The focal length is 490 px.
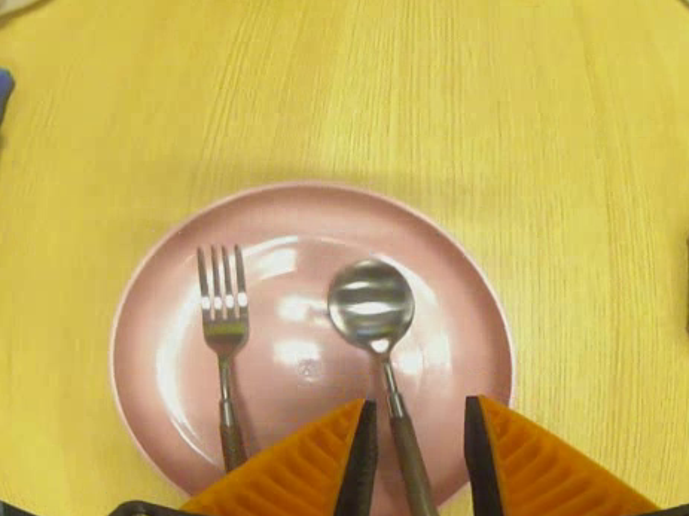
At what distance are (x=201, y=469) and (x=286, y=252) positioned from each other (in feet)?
0.477

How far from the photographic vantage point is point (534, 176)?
0.296 meters

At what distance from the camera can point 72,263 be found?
267 millimetres

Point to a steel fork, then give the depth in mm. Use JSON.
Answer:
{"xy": [223, 315], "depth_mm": 256}

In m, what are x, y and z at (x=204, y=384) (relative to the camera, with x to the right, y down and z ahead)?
(-0.077, 0.078, 0.249)

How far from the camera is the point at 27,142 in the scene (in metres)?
0.287

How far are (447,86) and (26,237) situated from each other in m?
0.307

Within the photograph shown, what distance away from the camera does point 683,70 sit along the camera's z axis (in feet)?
1.076

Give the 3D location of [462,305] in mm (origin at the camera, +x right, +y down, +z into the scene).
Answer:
(63, 30, 257)

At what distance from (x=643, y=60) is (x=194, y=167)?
1.219ft

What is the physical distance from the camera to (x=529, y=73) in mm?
317

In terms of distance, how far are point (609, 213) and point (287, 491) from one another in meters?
0.286

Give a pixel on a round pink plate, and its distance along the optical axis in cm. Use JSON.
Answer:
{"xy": [164, 360], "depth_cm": 24.8}

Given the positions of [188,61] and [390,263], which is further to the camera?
[188,61]

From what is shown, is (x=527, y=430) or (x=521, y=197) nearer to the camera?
(x=527, y=430)

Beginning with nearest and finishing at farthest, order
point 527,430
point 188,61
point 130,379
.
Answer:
point 527,430
point 130,379
point 188,61

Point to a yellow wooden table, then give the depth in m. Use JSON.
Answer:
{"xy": [417, 92], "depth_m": 0.308}

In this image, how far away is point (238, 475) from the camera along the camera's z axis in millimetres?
108

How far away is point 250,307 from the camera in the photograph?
259 mm

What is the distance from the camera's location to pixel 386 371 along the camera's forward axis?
0.835 ft
